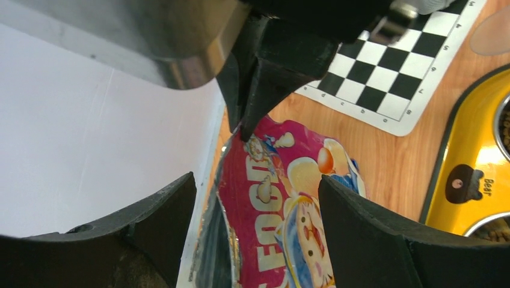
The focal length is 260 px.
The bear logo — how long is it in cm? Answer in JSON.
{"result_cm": 4.8}
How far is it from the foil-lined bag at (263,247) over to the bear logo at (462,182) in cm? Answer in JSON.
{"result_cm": 29.3}
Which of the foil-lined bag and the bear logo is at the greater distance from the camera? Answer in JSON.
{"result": "bear logo"}
